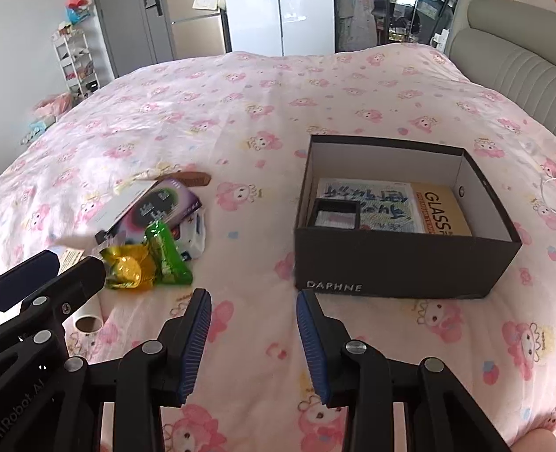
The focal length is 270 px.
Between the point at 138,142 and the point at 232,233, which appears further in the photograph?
the point at 138,142

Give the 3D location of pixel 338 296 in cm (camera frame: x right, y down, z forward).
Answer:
(8.1, 9.3, 34.8)

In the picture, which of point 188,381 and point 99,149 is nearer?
point 188,381

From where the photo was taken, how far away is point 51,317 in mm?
71

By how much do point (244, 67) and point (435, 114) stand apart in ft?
2.536

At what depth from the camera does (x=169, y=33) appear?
2062mm

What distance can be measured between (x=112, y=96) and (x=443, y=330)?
1406 millimetres

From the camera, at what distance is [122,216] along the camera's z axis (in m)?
0.421

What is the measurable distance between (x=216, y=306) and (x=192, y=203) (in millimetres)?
175

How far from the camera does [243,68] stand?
0.981 m

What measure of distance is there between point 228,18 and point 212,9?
16.0cm

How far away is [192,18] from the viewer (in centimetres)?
161.4

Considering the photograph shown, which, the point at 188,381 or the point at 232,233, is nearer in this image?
the point at 188,381

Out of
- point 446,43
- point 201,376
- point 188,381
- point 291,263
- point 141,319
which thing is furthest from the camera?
point 446,43

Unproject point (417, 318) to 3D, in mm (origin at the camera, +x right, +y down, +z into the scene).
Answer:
(187, 121, 311)

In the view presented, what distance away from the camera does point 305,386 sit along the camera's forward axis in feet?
0.843

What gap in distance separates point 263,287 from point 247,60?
1070mm

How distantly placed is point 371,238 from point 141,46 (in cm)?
310.2

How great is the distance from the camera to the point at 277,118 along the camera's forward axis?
69.7 cm

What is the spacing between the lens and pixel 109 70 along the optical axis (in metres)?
2.288

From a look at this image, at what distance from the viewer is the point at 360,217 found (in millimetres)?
370

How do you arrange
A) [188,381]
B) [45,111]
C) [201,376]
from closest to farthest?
[188,381]
[201,376]
[45,111]

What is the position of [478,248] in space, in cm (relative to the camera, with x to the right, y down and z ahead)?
(24.2, 2.7, 25.9)
